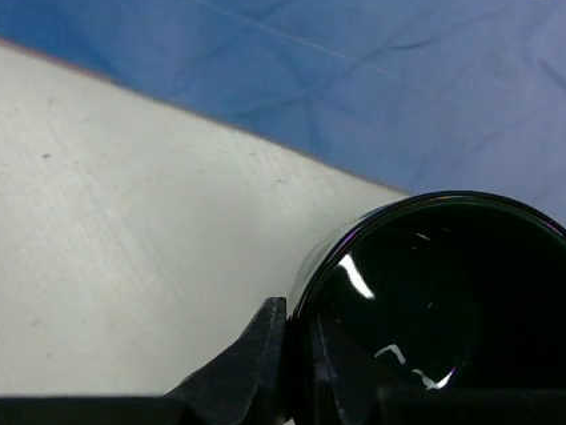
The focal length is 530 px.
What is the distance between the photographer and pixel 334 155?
0.811 feet

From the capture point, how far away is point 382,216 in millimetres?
137

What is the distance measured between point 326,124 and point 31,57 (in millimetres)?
136

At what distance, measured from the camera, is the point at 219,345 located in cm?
24.8

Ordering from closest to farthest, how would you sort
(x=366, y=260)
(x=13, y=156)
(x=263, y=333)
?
(x=263, y=333) → (x=366, y=260) → (x=13, y=156)

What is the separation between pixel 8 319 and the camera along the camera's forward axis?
0.24 m

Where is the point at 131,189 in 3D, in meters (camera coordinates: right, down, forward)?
(-0.070, -0.010, 0.244)

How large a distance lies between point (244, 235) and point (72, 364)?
0.10 meters

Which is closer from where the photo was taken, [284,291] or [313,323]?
[313,323]

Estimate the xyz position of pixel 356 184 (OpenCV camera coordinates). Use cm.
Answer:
(3.5, -1.3, 25.0)

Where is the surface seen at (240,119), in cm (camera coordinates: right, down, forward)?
(-1.9, -4.2, 24.3)

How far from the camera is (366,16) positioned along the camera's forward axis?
24.6 centimetres

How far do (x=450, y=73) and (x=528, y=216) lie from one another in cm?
13.3

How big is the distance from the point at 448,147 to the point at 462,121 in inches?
0.55

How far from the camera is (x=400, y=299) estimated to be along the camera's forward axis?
0.667 ft

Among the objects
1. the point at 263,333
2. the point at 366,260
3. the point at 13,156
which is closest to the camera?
the point at 263,333

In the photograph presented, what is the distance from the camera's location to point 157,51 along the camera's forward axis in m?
0.24

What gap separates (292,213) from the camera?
0.816 feet

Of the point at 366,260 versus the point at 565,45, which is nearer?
the point at 366,260

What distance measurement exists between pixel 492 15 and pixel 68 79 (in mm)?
199

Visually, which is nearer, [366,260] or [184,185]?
[366,260]

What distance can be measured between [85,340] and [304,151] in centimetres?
13.5

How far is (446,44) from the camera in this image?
249mm
